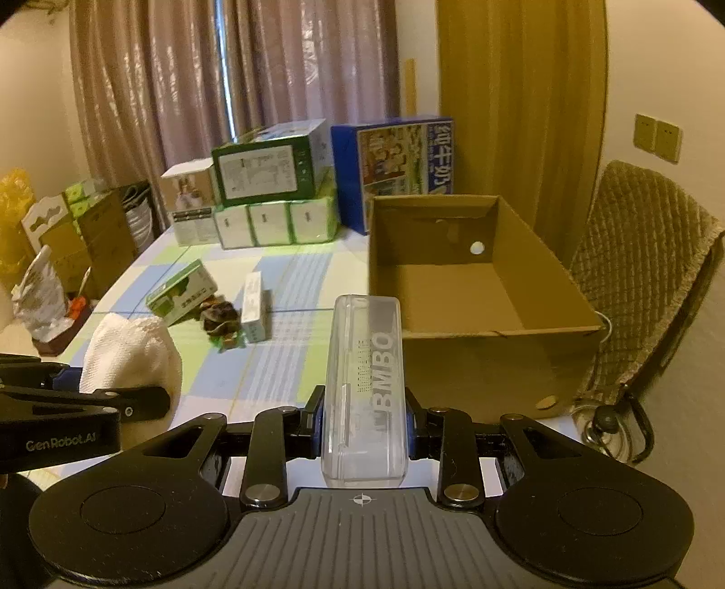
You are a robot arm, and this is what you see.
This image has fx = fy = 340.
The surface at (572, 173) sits 78.6 centimeters from the camera.
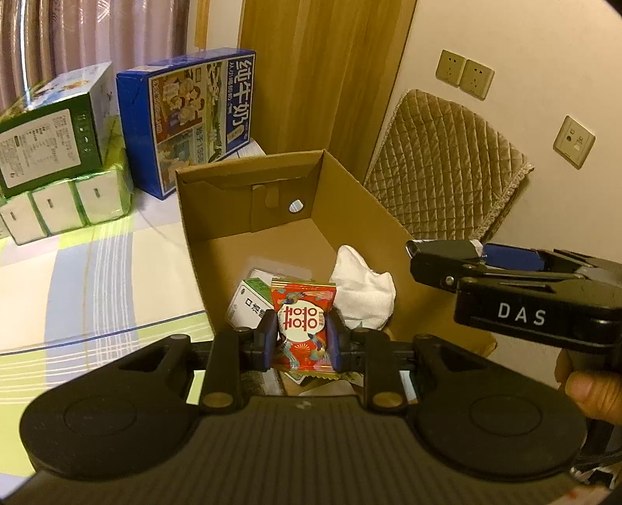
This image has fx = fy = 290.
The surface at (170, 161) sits 44.3 centimeters from the camera.
